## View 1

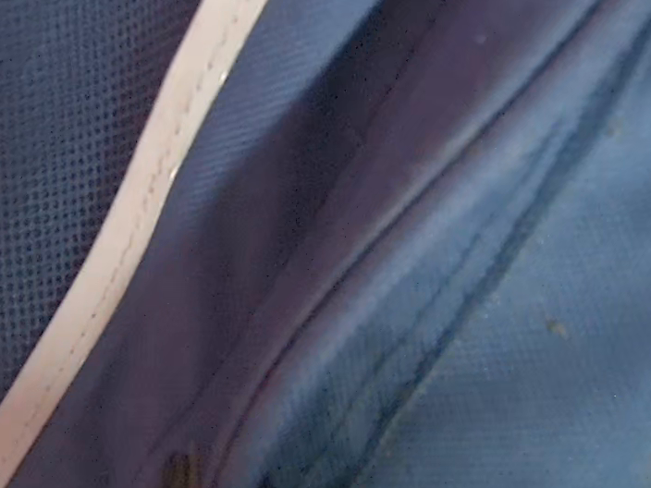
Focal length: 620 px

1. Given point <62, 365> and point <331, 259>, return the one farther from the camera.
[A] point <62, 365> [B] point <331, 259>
[A]
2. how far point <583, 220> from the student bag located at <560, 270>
0.7cm
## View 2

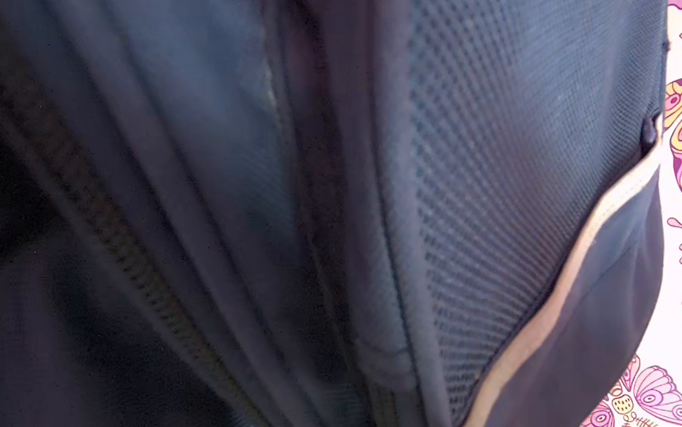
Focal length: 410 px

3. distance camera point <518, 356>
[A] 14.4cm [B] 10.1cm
[B]
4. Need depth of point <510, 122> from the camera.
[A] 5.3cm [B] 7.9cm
[B]
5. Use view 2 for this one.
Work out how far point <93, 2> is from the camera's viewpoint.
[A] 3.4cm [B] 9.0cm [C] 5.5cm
[C]
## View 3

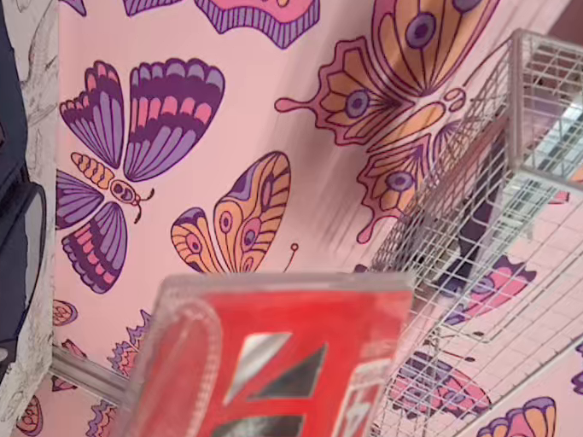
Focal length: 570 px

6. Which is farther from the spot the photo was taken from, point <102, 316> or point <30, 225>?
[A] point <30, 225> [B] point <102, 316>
[B]
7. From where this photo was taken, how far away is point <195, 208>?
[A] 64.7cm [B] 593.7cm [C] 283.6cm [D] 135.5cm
[A]
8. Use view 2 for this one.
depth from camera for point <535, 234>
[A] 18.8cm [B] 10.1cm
[B]
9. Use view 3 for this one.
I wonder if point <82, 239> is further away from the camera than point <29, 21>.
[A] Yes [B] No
[A]
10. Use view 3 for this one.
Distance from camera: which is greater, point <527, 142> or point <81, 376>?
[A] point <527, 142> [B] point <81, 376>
[B]
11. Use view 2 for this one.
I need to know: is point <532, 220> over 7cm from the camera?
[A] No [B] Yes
[B]
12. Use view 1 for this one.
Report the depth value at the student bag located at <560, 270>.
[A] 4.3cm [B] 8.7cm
[B]
